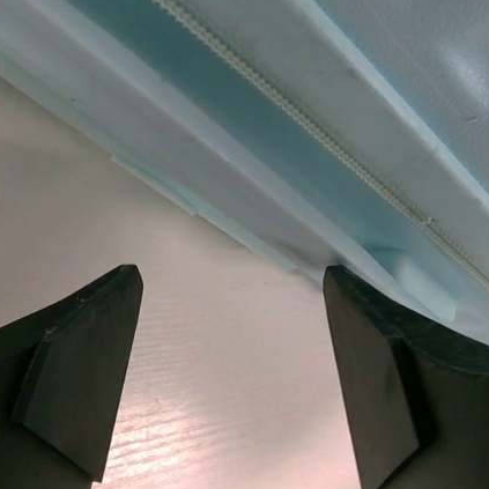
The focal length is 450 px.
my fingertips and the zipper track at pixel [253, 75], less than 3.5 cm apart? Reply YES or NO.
NO
